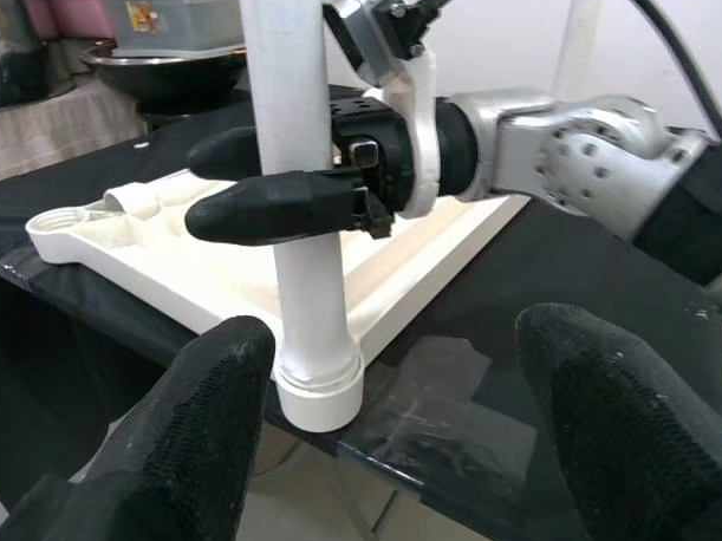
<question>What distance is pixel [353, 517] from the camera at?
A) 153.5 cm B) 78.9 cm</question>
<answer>B</answer>
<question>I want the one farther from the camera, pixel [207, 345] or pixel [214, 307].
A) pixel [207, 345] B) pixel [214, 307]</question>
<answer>B</answer>
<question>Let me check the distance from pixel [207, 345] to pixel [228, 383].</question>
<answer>1.0 cm</answer>
